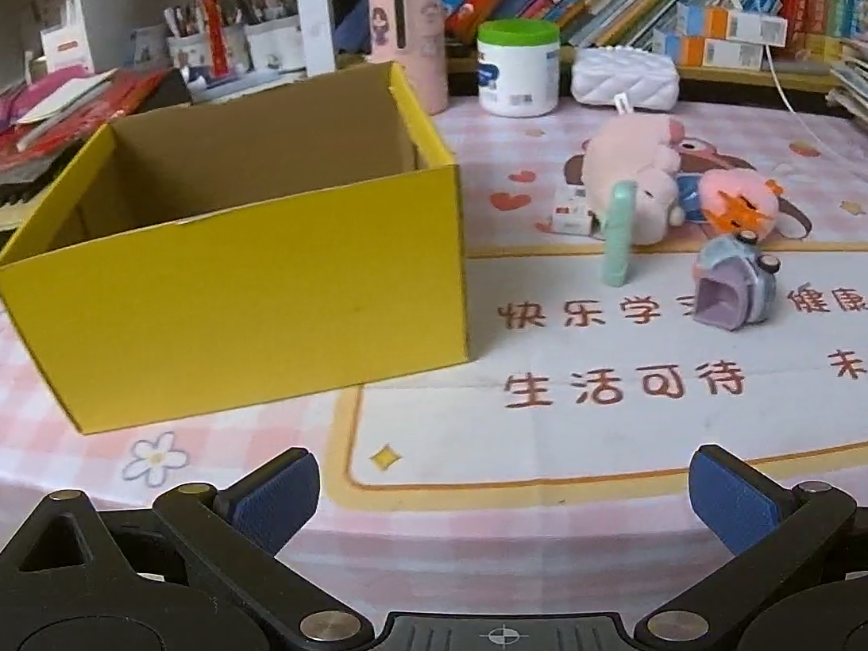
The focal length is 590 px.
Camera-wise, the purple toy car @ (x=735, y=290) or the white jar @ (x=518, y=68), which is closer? The purple toy car.
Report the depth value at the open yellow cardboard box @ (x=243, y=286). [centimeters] 25.9 cm.
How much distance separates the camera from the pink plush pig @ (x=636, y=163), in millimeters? 413 mm.
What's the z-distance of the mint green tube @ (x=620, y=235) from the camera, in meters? 0.367 m.
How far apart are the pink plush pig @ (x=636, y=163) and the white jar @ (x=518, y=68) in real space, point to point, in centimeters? 26.5 cm.
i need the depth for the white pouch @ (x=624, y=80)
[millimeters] 641 mm.
